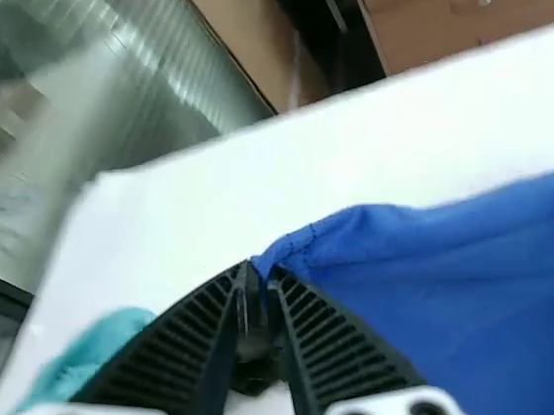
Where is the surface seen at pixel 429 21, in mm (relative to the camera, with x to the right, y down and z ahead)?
(444, -541, 1291)

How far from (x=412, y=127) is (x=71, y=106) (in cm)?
61.0

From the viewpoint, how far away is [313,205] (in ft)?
1.389

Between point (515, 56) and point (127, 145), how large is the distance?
2.221 ft

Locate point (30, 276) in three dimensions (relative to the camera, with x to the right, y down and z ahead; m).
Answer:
(-0.326, 0.091, 0.600)

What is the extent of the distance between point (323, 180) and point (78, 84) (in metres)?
0.589

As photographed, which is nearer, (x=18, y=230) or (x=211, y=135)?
(x=18, y=230)

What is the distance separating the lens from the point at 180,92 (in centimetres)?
109.1

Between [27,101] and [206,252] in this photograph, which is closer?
[206,252]

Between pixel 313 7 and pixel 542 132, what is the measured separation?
212.6 cm

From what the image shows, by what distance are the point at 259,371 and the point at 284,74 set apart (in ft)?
4.801

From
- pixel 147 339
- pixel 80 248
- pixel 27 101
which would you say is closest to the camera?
pixel 147 339

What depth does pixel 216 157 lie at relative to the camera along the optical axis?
546 mm

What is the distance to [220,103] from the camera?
1240 mm

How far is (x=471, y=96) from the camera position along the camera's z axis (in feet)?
1.357

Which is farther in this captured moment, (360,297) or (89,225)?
(89,225)

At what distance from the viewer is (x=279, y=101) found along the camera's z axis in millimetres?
1530

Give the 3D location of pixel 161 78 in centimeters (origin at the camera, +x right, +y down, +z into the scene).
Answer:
(-26.8, -30.1, 104.7)

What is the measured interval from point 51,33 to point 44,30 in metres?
0.015

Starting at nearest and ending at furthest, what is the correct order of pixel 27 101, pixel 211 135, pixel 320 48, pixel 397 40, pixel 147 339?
pixel 147 339 < pixel 27 101 < pixel 211 135 < pixel 397 40 < pixel 320 48

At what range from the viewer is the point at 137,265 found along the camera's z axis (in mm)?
492

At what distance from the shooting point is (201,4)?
131.2cm

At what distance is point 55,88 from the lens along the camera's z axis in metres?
0.767
